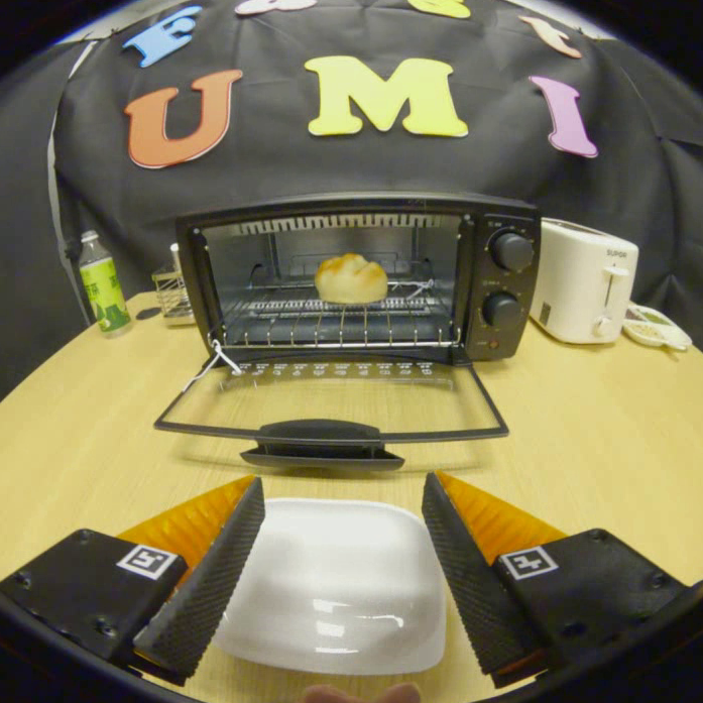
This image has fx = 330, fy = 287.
If columns are counted from the image's right edge, is the round golden bun's column number minus the white toaster's negative or positive?
[a] positive
[b] negative
=> a
Someone behind the camera is looking at the white toaster. Which way should they turn their head to see the round golden bun, left or right?
[a] left
[b] right
=> a
